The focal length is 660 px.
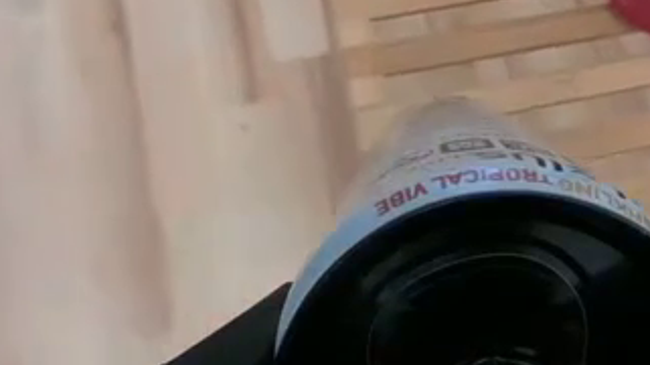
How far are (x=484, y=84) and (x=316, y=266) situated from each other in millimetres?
215

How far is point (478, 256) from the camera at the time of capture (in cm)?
7.4

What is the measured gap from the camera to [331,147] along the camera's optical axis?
44.9 centimetres

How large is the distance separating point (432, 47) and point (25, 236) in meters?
0.302

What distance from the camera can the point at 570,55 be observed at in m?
0.278

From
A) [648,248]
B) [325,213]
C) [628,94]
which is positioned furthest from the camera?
[325,213]

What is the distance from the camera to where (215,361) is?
7.7 centimetres

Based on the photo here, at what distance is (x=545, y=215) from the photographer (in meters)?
0.072

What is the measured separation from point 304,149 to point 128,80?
13.0 cm

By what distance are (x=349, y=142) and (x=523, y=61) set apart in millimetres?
186

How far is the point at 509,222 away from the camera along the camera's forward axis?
0.073m

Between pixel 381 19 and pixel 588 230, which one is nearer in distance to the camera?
pixel 588 230

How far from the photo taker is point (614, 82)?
0.892 feet

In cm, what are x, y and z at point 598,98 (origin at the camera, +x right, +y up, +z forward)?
(11.9, 3.7, 27.1)

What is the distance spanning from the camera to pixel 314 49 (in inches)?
18.46

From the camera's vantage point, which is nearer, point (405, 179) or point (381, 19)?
point (405, 179)

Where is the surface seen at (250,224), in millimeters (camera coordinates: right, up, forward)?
(-47, -27, 440)
